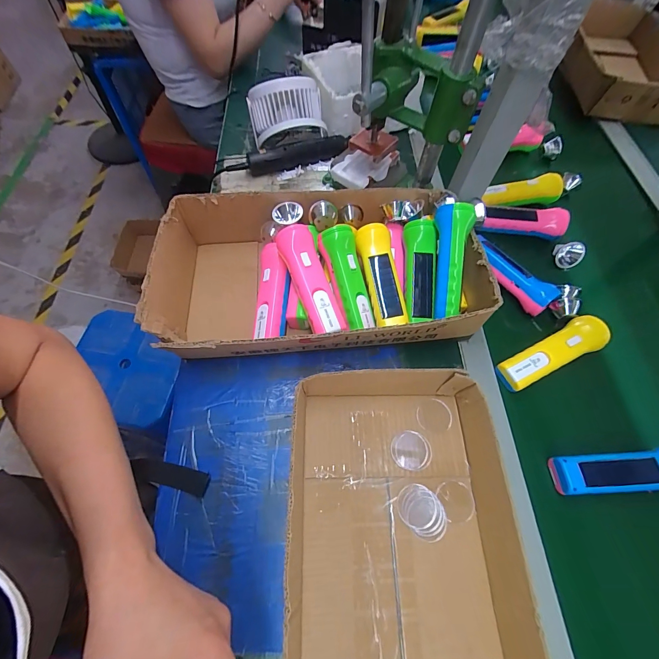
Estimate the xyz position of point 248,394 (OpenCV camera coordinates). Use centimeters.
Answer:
(-10.8, 8.7, 44.0)

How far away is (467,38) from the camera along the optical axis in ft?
1.261

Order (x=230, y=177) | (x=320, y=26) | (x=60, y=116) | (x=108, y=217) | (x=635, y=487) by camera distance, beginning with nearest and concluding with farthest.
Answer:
(x=635, y=487) → (x=230, y=177) → (x=320, y=26) → (x=108, y=217) → (x=60, y=116)

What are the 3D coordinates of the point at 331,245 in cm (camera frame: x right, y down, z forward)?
(0.3, -11.2, 43.9)

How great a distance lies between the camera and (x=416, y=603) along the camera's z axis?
1.116 feet

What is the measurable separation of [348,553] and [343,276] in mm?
323

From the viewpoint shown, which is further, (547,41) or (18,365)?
(547,41)

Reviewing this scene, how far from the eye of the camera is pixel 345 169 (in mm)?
587

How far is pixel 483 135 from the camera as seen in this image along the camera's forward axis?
418 mm

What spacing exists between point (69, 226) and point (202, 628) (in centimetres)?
182.3

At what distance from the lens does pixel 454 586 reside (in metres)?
0.351

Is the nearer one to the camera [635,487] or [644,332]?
[635,487]

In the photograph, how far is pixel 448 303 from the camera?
0.420 m

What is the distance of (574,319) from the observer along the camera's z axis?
475mm

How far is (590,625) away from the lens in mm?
705

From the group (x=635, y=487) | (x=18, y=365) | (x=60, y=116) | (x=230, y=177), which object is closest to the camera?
(x=18, y=365)

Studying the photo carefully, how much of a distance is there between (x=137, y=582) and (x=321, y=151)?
2.243ft

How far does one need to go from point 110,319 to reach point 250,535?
66.7 cm

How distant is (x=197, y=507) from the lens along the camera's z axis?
37.9cm

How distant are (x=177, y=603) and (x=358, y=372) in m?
0.253

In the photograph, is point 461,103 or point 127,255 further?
point 127,255

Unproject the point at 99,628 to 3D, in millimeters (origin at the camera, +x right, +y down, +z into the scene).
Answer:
(-141, 183, 201)
